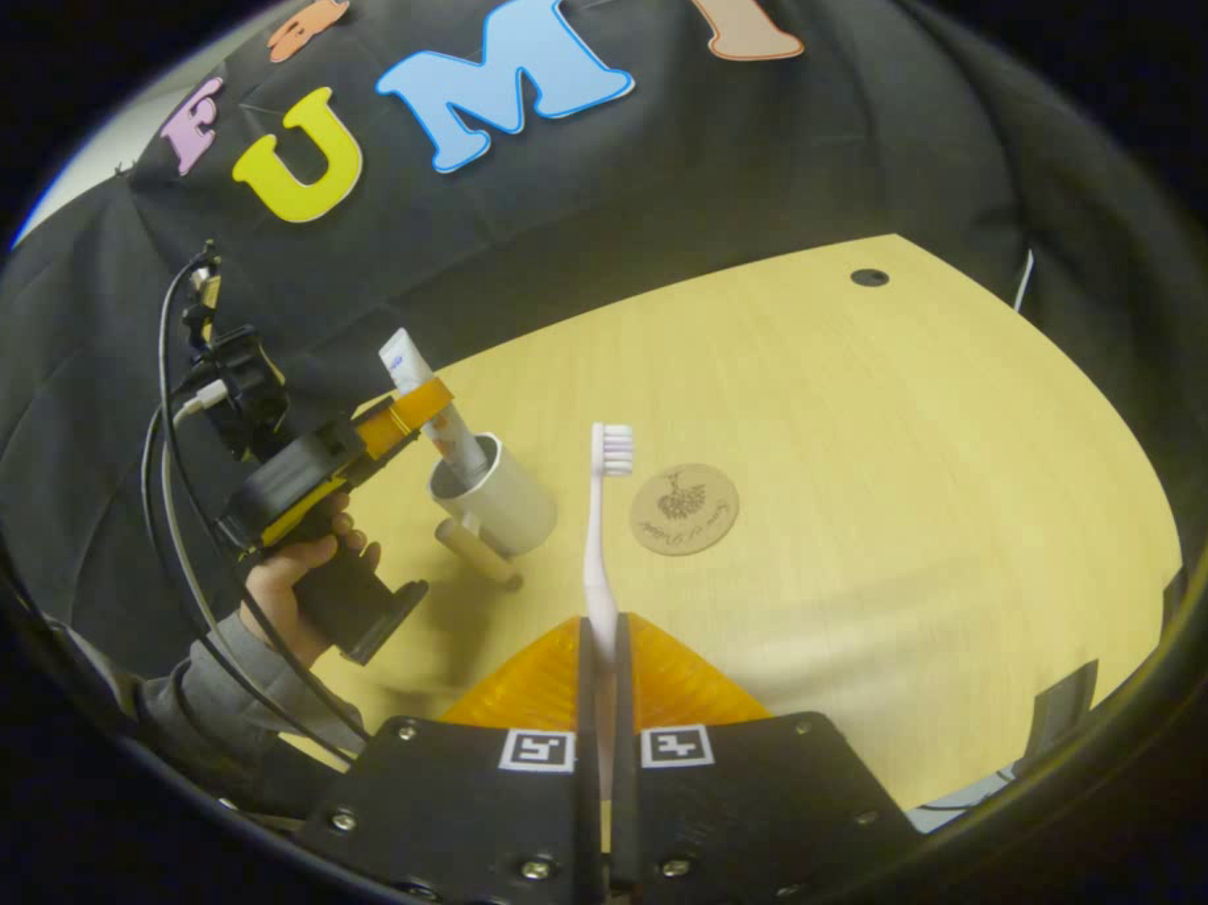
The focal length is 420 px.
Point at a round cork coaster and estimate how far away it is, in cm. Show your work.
Position in the image: (685, 507)
Opposite edges: (631, 509), (738, 509)
Size in pixels = 738 - 631 = 107 px
True size ≈ 9.4 cm
Depth = focal length × true size / size in pixels = 420 × 9.4 / 107 = 36.9 cm
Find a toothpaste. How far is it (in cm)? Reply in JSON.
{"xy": [445, 428], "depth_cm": 31.2}
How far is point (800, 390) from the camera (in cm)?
40.2
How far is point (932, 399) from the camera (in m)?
0.318
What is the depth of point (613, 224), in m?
0.577
